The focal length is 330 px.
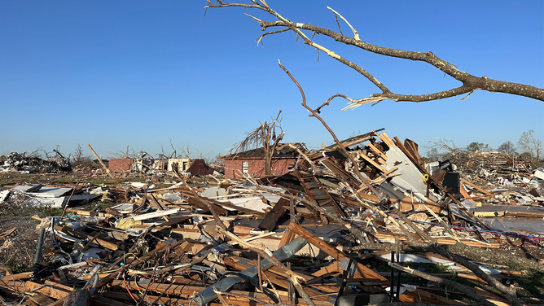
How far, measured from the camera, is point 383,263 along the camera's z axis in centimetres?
537

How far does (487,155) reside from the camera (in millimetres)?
20438

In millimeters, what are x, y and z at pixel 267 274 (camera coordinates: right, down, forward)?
(-57, 1545, 4164)

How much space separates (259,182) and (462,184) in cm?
877

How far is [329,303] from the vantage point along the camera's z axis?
351cm

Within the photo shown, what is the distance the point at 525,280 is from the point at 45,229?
25.5 ft

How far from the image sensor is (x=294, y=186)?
30.2 feet

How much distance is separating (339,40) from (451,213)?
7.71 m

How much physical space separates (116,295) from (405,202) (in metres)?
7.33

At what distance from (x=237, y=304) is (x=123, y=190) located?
454 inches

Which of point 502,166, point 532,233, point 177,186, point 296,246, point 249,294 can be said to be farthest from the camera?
point 502,166

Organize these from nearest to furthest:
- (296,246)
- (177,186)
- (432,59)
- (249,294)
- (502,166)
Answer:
1. (432,59)
2. (249,294)
3. (296,246)
4. (177,186)
5. (502,166)

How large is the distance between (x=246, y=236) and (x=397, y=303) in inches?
185

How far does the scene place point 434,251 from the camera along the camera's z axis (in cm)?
163

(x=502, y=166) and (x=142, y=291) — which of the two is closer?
(x=142, y=291)

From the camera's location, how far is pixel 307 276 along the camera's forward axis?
430cm

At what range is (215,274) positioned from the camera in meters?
4.57

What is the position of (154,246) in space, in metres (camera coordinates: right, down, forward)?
(-2.22, 1.78, 6.19)

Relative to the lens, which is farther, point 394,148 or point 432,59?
point 394,148

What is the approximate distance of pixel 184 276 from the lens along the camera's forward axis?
15.0 feet

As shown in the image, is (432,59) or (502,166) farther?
(502,166)

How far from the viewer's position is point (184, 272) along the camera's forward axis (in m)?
4.64

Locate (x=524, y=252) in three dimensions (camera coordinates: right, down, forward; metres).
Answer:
(4.98, 1.97, 6.46)
